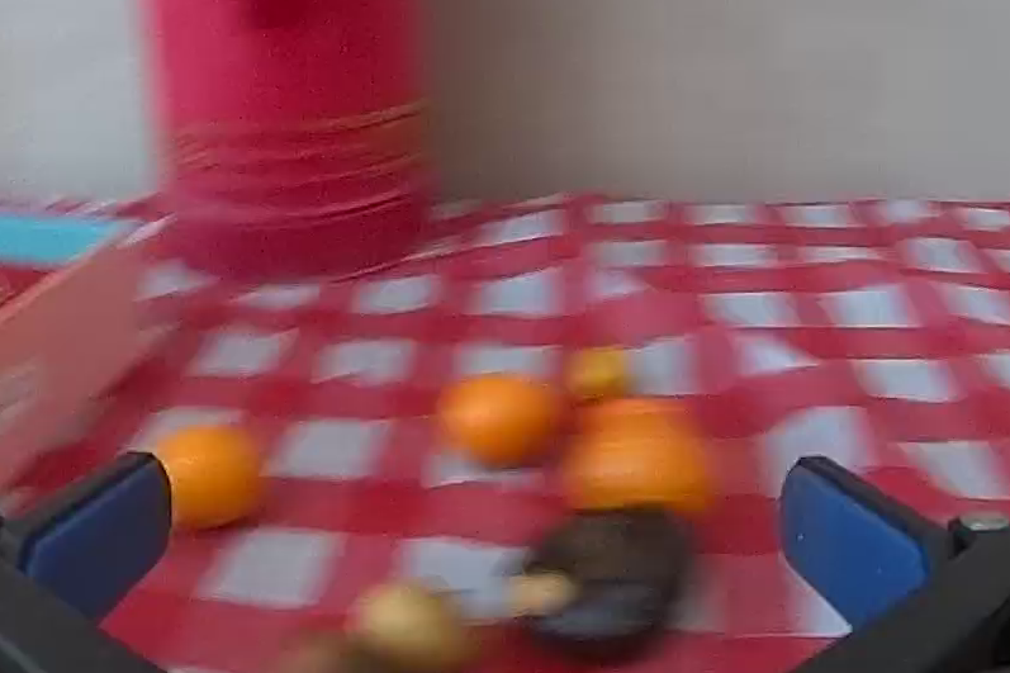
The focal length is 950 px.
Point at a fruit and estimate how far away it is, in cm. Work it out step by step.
Location: (209, 464)
Opposite edges: (199, 424), (225, 524)
Size in pixels = sqrt((225 - 199)**2 + (524 - 424)**2) = 103 px
Actual size ~ 3.2 cm
Depth = focal length * actual size / size in pixels = 950 * 3.2 / 103 = 29.5 cm
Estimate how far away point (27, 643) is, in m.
0.064
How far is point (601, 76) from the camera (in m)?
0.564
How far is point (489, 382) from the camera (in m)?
0.310
